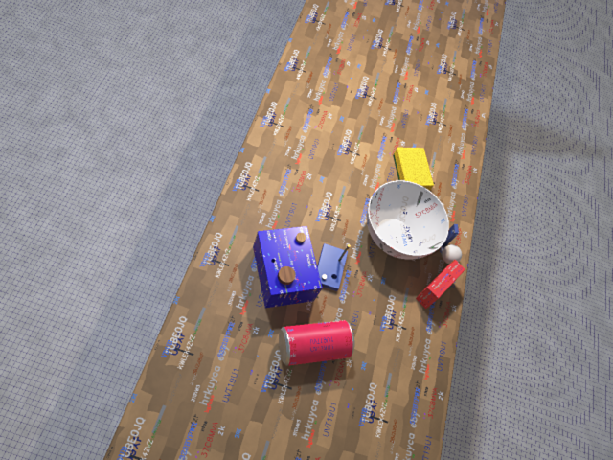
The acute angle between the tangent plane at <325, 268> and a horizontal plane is 1°.
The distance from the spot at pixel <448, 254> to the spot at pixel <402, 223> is 11.5 centimetres.
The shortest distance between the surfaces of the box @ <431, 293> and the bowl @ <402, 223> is 3.9 centimetres.
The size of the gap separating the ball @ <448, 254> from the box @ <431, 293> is 1.4 centimetres.
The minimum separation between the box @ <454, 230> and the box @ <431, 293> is 5.6 centimetres.
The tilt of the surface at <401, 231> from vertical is 90°.
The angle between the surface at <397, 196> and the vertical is 27°.
